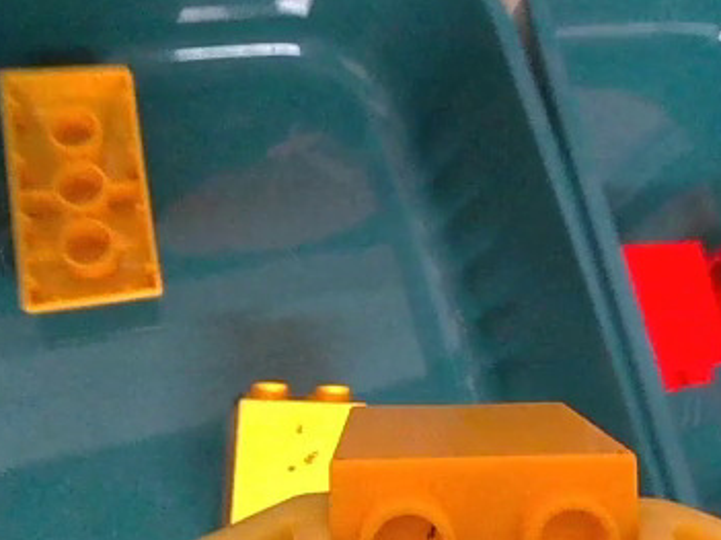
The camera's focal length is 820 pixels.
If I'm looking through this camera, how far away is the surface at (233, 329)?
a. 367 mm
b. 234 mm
b.
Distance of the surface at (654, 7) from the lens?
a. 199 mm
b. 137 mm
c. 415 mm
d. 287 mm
d.
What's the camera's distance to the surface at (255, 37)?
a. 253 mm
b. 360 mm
a.
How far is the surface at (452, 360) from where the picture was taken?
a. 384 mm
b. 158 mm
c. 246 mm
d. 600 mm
c.
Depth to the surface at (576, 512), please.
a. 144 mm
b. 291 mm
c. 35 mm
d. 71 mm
d.
